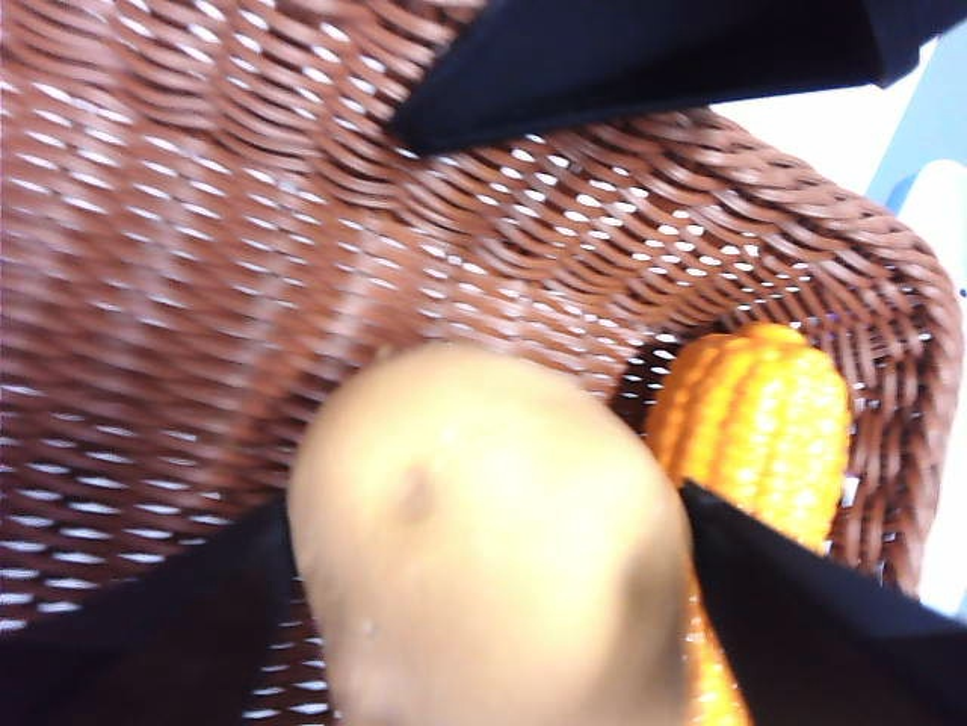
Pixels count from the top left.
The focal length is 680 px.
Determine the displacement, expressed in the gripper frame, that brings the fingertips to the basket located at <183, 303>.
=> 7.4 cm left, 2.8 cm up, 4.4 cm forward
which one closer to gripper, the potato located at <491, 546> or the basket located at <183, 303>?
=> the potato
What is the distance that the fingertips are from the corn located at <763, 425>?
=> 9.1 cm
